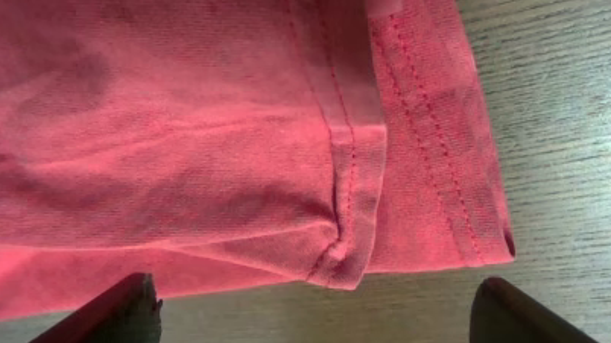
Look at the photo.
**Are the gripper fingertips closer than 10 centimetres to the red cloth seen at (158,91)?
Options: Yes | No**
Yes

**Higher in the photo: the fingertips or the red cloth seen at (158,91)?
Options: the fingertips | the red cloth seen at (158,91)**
the red cloth seen at (158,91)

